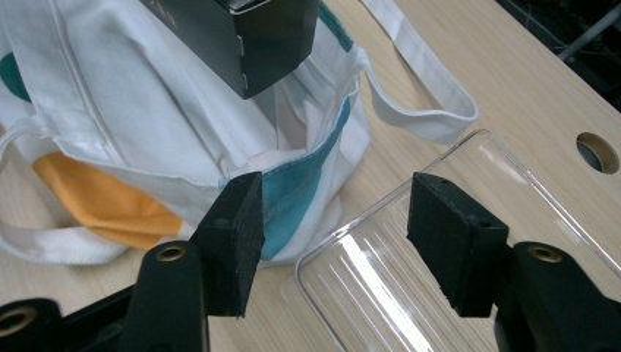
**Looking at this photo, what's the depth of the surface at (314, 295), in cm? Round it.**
21 cm

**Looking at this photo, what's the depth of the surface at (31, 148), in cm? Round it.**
19 cm

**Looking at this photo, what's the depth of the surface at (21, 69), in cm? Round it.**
20 cm

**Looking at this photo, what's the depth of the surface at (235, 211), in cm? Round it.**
8 cm

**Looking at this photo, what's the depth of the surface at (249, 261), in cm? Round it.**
8 cm

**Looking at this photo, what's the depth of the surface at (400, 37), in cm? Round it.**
33 cm

